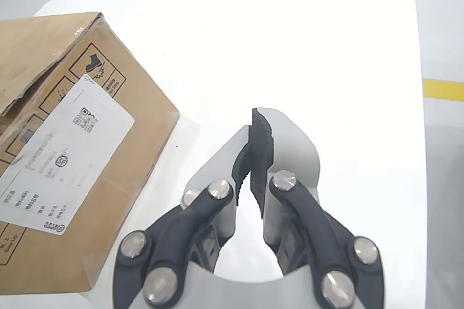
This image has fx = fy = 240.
(1) How much does the white label seen at (49, 153) measure along its longest side? (Unit: cm) Roughly is fine. Format: JSON
Solution: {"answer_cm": 13}
(2) How far does the camera sit from the white label seen at (49, 153)? (Unit: cm) Roughly is fine. Format: JSON
Solution: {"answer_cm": 19}
